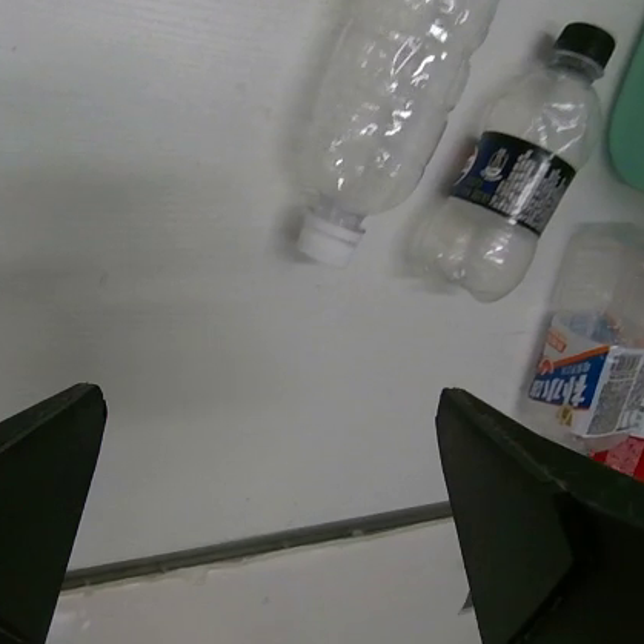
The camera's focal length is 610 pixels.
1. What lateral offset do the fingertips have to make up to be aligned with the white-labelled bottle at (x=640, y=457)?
Looks like 28.2 centimetres to the right.
